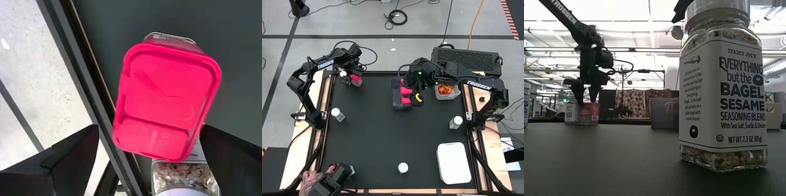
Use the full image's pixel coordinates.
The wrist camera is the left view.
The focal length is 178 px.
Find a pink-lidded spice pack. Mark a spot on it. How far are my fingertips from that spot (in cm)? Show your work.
Where the fingertips would meet: at (152, 130), depth ≈ 11.0 cm
Pink-lidded spice pack: at (165, 103), depth ≈ 8.5 cm
Ahead = object depth - fingertip depth = 8.5 - 11.0 = -2.5 cm
Right of the fingertips ≈ 0.4 cm
Down from the fingertips ≈ -1.7 cm
Total distance = sqrt(ahead^2 + right^2 + down^2) = sqrt((-2.5)^2 + 0.4^2 + (-1.7)^2) = 3.0 cm
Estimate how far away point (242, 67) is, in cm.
15.1
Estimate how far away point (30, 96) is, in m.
1.213
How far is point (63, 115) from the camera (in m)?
1.228
